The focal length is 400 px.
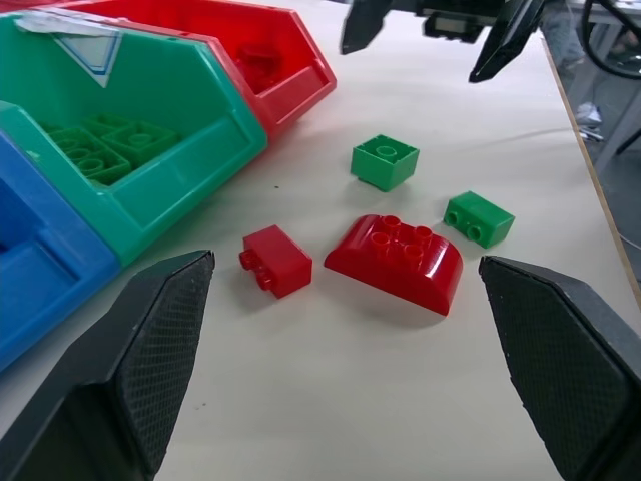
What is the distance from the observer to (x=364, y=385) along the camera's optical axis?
0.149 m

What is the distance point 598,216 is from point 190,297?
10.27 inches

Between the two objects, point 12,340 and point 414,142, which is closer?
point 12,340

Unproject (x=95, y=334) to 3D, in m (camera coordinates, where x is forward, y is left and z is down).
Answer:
(0.064, 0.037, 0.015)

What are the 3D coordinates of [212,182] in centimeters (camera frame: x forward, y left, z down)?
(20.5, 5.6, -3.1)

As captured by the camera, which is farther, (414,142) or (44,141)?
(414,142)

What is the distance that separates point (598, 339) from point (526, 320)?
1.9 centimetres

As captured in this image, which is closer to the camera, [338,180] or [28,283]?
[28,283]

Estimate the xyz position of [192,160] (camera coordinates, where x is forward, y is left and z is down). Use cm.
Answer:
(19.9, 6.4, -4.1)

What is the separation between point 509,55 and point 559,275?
20.8cm

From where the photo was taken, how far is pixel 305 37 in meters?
0.316

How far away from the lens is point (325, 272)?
19.7 cm

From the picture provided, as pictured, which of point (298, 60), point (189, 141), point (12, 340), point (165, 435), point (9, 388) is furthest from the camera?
point (298, 60)

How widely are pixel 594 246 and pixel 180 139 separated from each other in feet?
0.845

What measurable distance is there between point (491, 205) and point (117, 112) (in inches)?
9.86

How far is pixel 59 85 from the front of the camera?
254mm

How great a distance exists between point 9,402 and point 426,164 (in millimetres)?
266

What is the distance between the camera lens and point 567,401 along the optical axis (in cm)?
6.9

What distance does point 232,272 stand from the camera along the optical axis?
0.193 m

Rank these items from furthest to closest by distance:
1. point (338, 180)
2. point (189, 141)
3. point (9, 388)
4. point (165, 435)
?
1. point (338, 180)
2. point (189, 141)
3. point (9, 388)
4. point (165, 435)

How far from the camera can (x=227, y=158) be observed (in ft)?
0.714

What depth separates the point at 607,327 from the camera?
65 millimetres

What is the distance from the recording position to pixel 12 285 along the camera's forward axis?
12.2 centimetres
